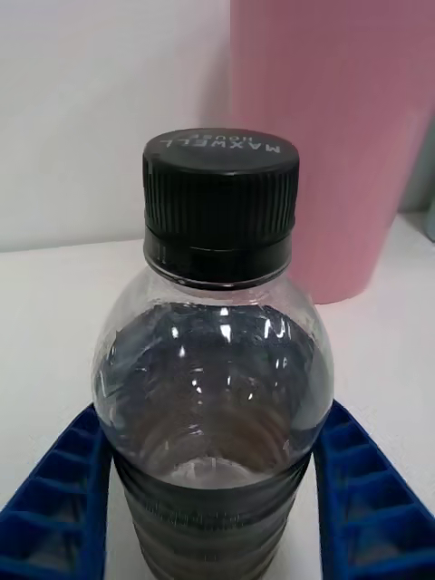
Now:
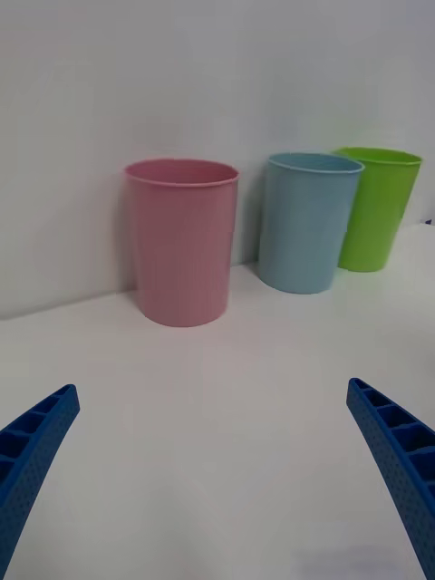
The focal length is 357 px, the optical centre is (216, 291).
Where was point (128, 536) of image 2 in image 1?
out of view
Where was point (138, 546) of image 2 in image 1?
out of view
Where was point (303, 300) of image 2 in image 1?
out of view
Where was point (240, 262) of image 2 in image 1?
[394, 209]
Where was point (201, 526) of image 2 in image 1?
out of view
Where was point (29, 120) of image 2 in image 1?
out of view
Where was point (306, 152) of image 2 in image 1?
out of view
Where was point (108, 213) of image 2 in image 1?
[195, 93]
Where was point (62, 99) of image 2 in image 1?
out of view
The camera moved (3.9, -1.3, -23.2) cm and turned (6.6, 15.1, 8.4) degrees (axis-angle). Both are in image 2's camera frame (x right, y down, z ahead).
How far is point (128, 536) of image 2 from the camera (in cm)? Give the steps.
Match in image 1: out of view, so can't triangulate
Depth: about 29.4 cm
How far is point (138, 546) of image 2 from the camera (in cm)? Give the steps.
Match in image 1: out of view, so can't triangulate
Depth: about 28.8 cm
